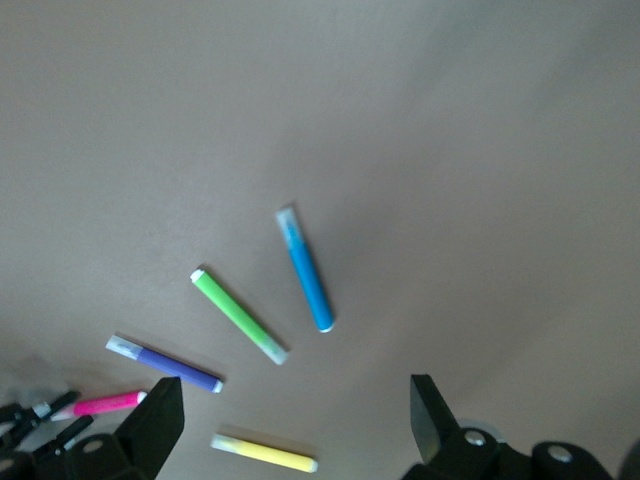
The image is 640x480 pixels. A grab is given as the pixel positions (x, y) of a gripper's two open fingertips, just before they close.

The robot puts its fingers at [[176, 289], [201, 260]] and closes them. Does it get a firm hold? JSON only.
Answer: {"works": false, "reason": "slips"}

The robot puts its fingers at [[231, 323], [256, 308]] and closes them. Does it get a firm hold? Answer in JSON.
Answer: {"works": true}

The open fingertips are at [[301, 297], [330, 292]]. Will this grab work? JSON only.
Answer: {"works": true}

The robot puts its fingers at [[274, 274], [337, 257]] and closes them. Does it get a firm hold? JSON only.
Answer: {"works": true}

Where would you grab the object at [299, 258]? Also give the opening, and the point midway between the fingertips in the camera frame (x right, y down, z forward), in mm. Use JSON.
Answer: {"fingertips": [[291, 284], [328, 274]], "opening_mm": 38, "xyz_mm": [-12, 36, 374]}

